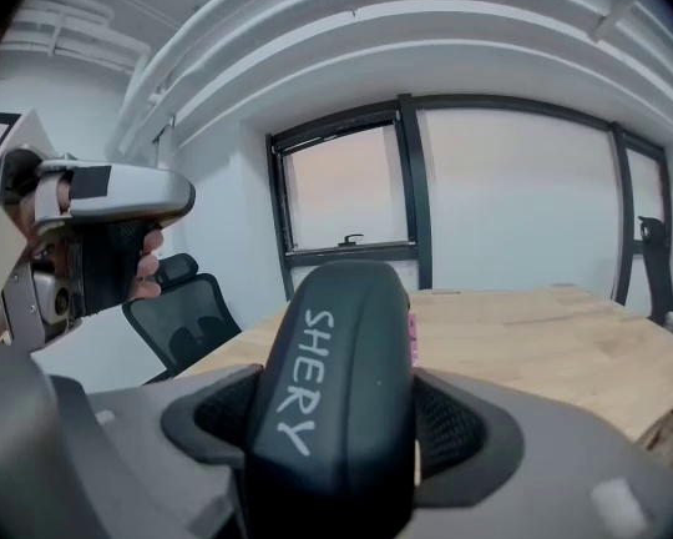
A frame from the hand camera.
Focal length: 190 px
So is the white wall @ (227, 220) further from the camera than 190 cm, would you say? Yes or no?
no
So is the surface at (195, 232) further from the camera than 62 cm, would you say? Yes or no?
yes
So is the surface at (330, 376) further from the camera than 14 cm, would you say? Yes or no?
no
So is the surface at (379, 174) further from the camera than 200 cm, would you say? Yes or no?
no
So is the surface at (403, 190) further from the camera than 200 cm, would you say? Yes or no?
no
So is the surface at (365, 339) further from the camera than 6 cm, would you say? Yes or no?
yes
